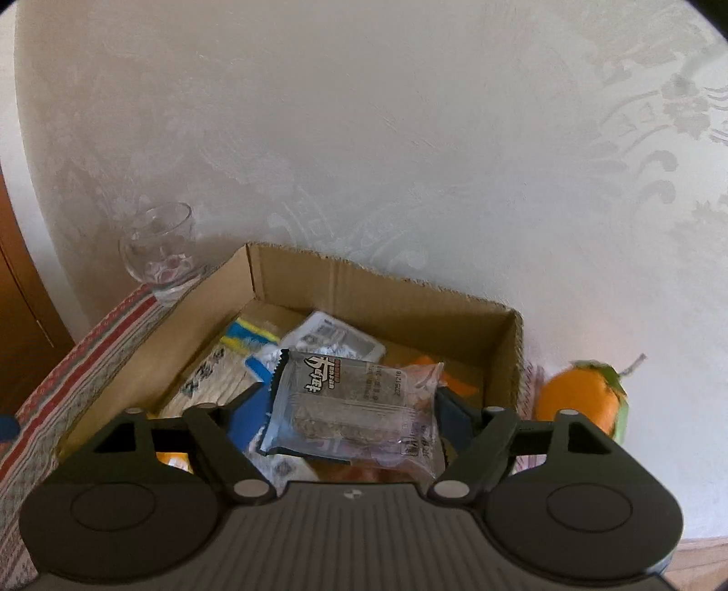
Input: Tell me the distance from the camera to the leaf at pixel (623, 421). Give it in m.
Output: 0.192m
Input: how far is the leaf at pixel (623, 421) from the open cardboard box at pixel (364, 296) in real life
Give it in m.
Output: 0.247m
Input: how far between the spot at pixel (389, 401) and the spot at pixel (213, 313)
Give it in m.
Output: 0.210m
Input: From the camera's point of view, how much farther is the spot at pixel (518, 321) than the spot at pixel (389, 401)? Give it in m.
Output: 0.113m
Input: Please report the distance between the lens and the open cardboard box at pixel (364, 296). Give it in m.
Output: 0.293m
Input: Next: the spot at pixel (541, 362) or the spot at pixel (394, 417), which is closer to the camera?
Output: the spot at pixel (394, 417)
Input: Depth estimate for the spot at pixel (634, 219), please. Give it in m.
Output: 0.183m
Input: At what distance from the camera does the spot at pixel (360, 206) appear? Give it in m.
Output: 0.274m
